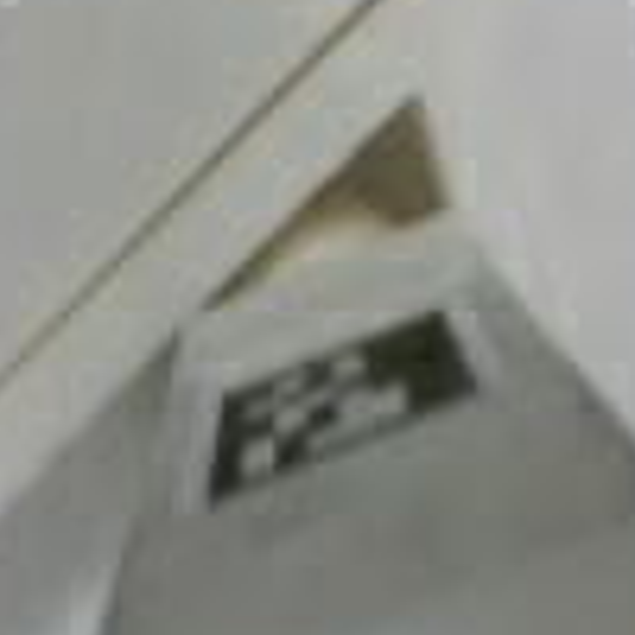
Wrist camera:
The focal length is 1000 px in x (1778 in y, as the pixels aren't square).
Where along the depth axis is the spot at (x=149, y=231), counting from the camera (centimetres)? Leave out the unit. 11.0
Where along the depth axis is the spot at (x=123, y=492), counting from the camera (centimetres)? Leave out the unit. 14.1
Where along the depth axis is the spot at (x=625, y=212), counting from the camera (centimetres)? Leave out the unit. 11.2
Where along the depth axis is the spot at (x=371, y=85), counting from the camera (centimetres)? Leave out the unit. 10.9
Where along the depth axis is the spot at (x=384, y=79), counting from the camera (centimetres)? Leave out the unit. 10.9
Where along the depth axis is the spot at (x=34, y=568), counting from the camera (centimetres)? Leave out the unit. 14.2
